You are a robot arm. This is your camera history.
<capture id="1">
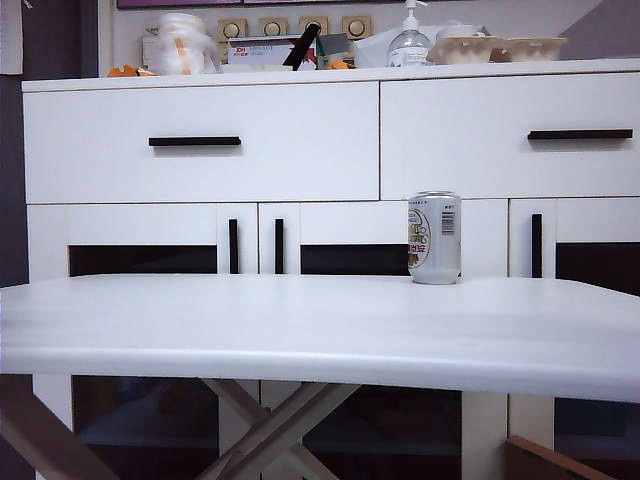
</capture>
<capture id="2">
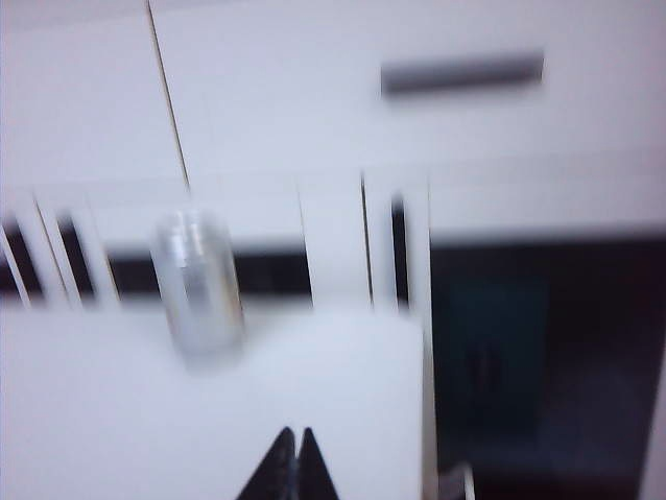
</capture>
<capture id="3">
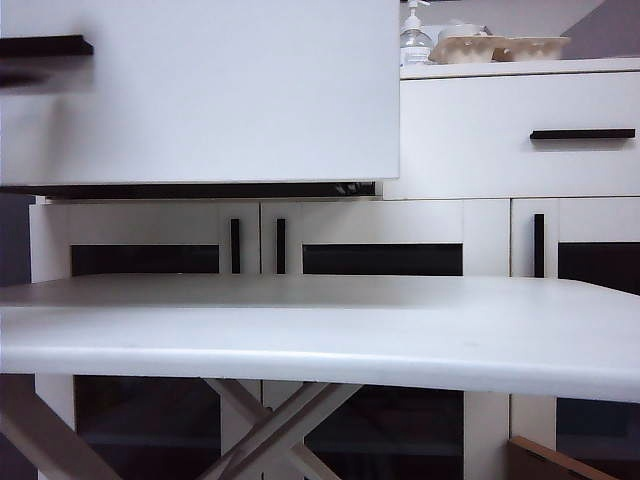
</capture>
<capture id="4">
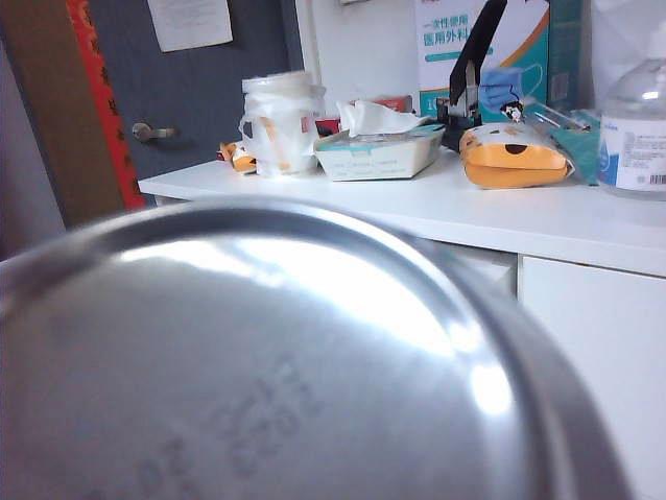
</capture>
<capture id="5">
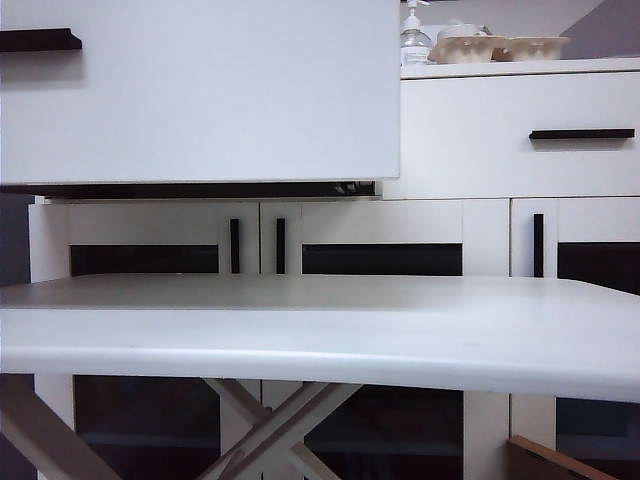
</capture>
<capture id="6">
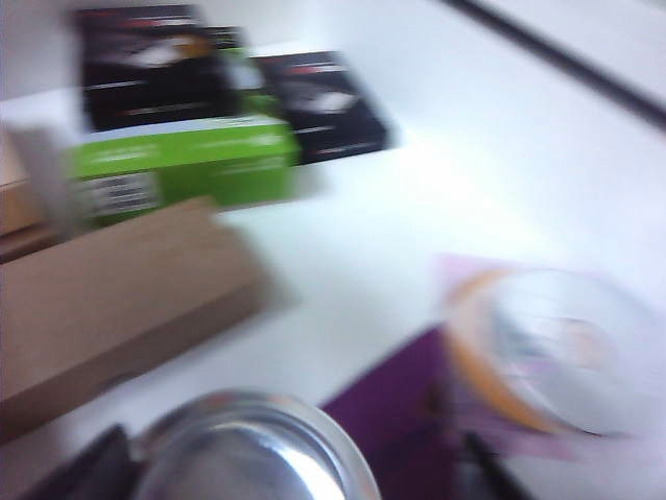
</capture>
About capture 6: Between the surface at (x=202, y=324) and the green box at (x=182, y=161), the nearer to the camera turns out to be the surface at (x=202, y=324).
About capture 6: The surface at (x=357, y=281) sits 31.8 cm from the camera.
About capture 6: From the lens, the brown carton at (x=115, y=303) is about 25.0 cm away.
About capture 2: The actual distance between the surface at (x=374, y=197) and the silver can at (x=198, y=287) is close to 21.7 cm.
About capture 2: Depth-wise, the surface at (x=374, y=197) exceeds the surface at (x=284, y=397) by 14.4 cm.
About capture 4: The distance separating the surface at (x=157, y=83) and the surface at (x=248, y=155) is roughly 81.0 cm.
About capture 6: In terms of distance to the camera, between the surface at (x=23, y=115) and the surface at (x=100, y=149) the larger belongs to the surface at (x=23, y=115).
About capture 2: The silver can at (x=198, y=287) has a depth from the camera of 39.6 cm.
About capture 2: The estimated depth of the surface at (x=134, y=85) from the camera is 50.9 cm.
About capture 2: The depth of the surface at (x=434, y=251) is 53.3 cm.
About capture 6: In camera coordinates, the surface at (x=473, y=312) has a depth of 31.0 cm.
